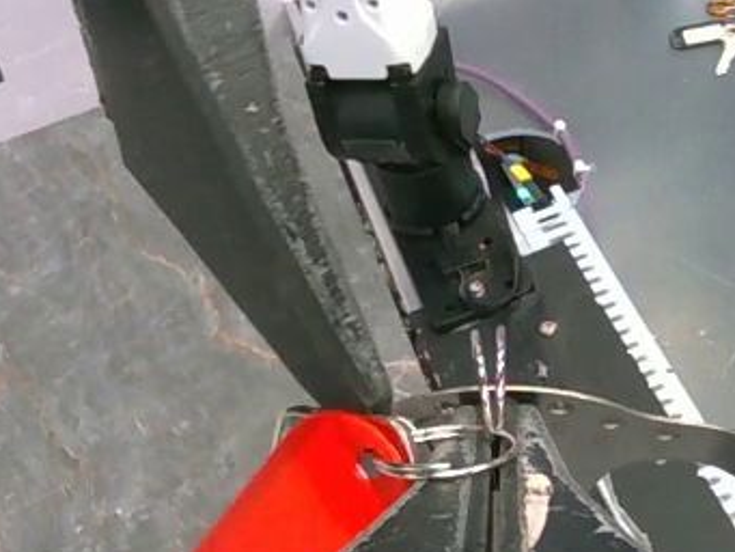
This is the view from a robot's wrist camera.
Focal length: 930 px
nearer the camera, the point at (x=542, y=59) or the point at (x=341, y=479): the point at (x=341, y=479)
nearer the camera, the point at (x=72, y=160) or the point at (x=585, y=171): the point at (x=585, y=171)
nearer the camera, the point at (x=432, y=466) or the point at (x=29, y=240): the point at (x=432, y=466)
